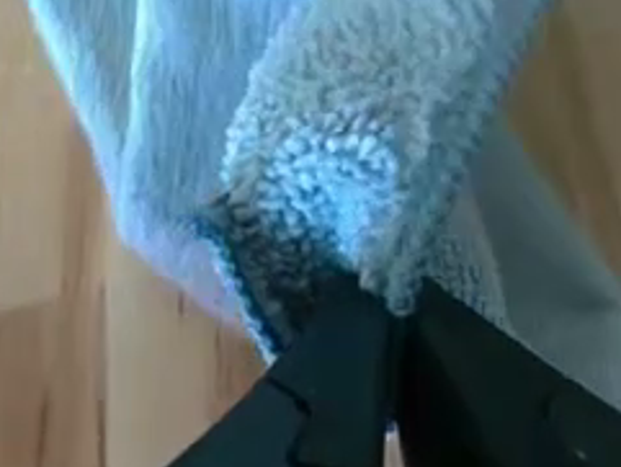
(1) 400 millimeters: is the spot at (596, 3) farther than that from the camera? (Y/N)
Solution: N
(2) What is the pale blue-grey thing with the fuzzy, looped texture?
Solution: It is a towel or cloth.
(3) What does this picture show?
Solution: A dark gripper is pinching a pale blue-grey towel or cloth above a wooden surface.
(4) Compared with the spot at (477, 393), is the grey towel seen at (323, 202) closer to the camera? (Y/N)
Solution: N
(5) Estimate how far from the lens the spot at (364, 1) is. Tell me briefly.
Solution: In camera coordinates, the spot at (364, 1) has a depth of 115 millimeters.
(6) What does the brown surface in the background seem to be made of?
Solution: Wood
